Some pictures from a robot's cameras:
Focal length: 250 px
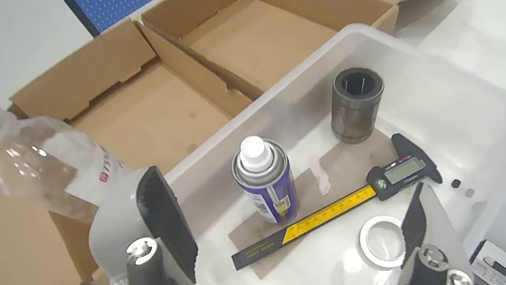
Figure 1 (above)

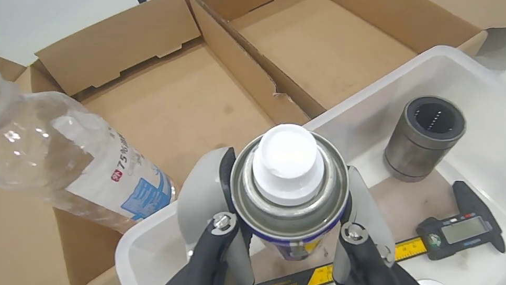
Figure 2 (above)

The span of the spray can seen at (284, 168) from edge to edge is 0.050 meters.
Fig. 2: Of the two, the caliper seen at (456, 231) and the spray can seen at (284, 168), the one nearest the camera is the spray can.
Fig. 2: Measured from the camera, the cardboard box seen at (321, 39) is 0.371 meters away.
